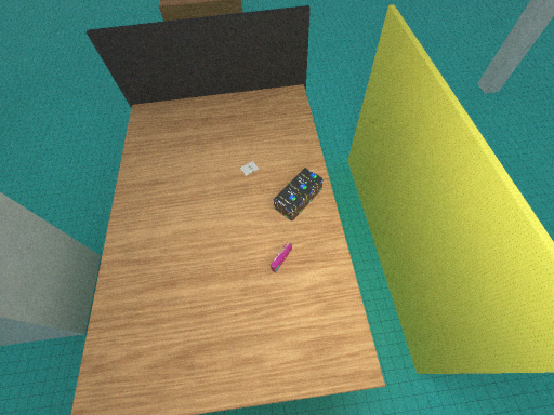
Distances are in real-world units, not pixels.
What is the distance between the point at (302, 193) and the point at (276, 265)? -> ~239 millimetres
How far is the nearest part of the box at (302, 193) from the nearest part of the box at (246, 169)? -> ~153 millimetres
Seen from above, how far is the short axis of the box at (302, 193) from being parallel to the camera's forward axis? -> ~49°
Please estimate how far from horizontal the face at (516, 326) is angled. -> ~90°
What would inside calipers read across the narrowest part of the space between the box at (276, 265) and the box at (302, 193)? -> ~88 millimetres
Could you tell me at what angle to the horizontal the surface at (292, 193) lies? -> ~0°
